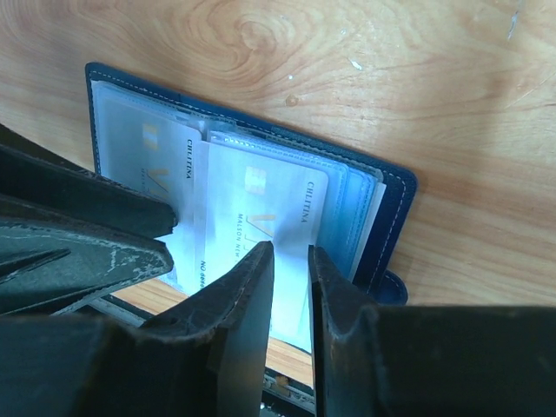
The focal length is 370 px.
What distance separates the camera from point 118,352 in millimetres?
38

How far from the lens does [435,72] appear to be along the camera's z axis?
110 mm

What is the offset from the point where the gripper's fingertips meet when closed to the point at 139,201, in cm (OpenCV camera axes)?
(-6.3, -2.0, 1.2)

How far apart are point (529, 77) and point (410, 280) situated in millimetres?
80

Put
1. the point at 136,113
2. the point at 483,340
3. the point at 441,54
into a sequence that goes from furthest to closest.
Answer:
the point at 136,113
the point at 441,54
the point at 483,340

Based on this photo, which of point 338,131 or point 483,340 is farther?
point 338,131

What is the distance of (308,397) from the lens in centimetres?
21.8

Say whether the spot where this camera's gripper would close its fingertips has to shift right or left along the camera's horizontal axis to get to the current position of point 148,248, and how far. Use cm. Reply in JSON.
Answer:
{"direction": "left", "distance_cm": 5.3}

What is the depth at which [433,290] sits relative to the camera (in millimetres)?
139

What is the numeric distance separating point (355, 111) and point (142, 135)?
0.094 m

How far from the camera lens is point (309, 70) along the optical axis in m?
0.130

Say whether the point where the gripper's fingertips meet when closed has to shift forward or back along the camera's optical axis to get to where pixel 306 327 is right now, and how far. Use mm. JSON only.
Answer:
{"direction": "forward", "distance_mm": 19}

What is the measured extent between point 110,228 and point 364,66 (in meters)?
0.106

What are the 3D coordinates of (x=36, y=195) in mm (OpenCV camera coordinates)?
(-94, -5, 151)

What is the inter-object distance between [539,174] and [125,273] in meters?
0.147

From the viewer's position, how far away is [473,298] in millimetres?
132

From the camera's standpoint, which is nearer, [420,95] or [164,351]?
[164,351]

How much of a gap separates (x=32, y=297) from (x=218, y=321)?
0.338 feet

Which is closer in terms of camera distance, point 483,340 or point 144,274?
point 483,340

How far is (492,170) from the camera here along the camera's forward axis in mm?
113

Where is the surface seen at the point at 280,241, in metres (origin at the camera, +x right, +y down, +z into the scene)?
(0.001, 0.013, 0.152)

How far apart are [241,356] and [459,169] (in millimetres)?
88

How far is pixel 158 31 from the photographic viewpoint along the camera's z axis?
0.506ft

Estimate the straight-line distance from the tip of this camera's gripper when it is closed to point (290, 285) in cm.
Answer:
1.9

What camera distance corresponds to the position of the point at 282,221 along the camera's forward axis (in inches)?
5.83

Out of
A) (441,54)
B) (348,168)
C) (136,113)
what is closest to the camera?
(441,54)

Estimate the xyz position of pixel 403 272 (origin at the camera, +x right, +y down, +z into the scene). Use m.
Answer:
(0.049, 0.025, 0.142)
